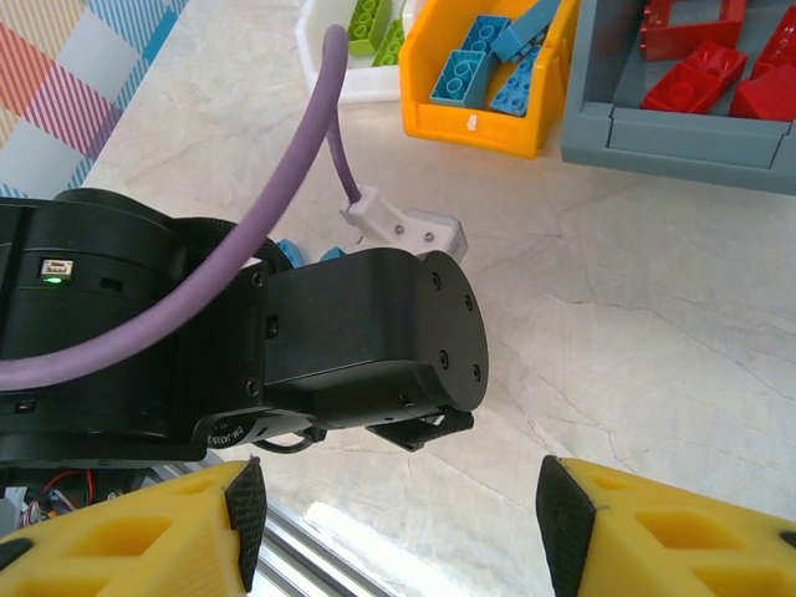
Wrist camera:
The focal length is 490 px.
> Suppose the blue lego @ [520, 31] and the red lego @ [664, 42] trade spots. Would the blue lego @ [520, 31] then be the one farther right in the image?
Yes.
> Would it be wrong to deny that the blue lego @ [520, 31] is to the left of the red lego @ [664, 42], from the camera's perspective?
Yes.
